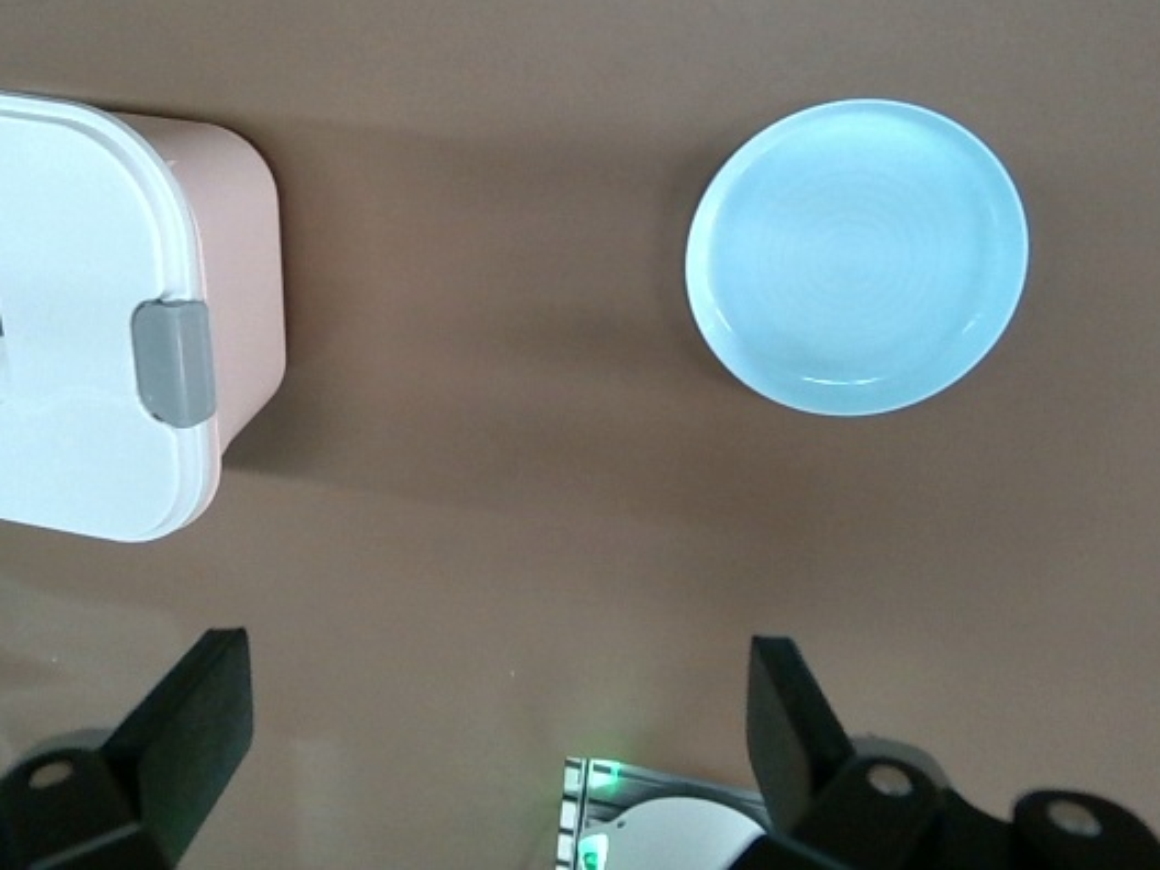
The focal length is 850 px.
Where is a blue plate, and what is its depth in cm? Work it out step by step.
Pixel: (857, 249)
Opposite edges: (686, 257), (1027, 257)
Apparent span = 1027 - 686 = 341 px
Real span ~ 18.2 cm
Distance = focal length * real span / apparent span = 850 * 18.2 / 341 = 45.4 cm
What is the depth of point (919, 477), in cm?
53.2
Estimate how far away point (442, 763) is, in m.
0.707
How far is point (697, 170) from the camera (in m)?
0.489
